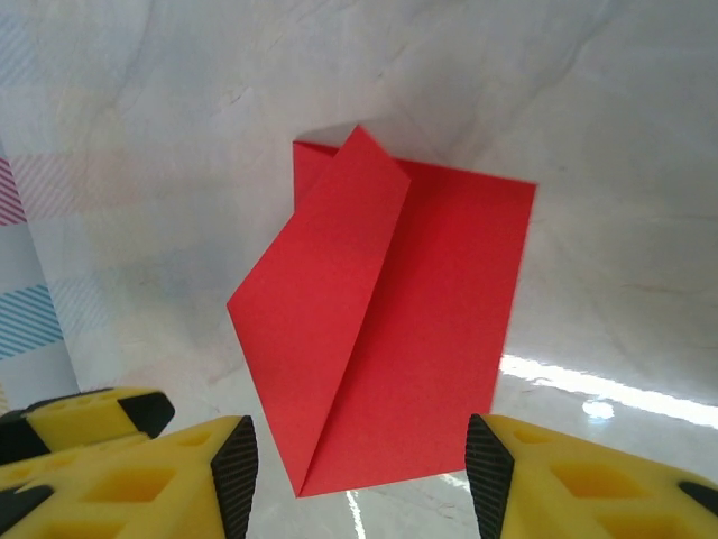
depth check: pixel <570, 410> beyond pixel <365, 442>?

nope

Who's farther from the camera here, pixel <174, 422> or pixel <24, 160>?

pixel <24, 160>

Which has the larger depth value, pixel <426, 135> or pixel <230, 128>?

pixel <230, 128>

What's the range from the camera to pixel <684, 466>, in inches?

4.2

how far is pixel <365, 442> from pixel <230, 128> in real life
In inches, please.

5.9

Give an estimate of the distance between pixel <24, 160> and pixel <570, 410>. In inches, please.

22.7

